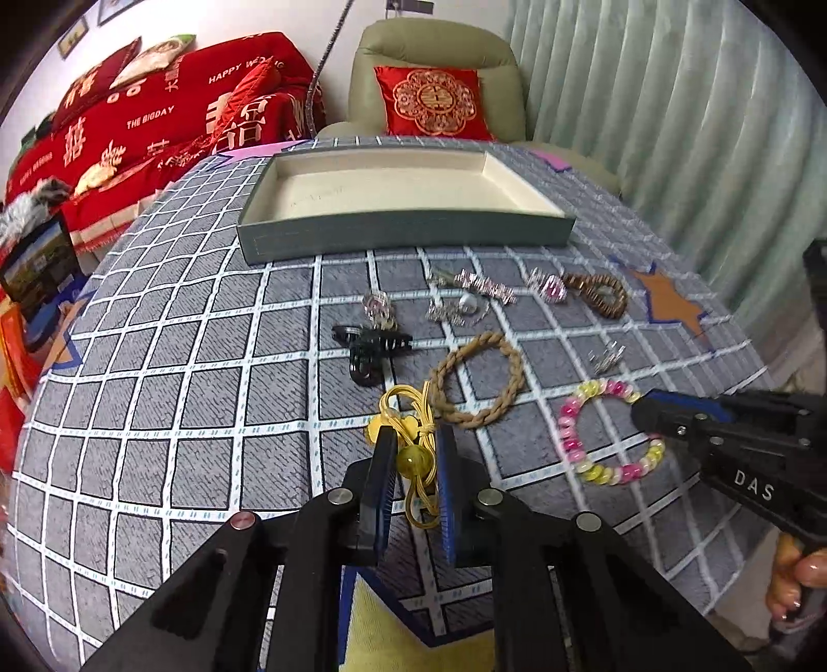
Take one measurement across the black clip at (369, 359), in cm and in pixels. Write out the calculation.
True size ≈ 2.9 cm
Edges: (366, 386), (373, 328)
Size in pixels = √((373 - 366)² + (386 - 328)²) = 58 px
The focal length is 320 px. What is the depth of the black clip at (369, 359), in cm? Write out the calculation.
Distance = focal length · true size / size in pixels = 320 · 2.9 / 58 = 16.0 cm
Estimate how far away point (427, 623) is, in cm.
9.1
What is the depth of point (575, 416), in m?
0.156
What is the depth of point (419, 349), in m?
0.178
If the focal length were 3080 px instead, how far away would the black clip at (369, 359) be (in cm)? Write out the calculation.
Distance = focal length · true size / size in pixels = 3080 · 2.9 / 58 = 154.0 cm
